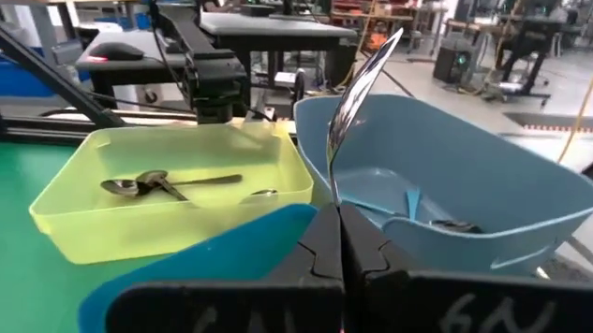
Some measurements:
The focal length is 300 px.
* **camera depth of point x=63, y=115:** 57cm
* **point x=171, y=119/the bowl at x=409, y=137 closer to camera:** the bowl at x=409, y=137
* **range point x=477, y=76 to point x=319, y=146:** 424cm
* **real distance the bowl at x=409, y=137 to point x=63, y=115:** 62cm
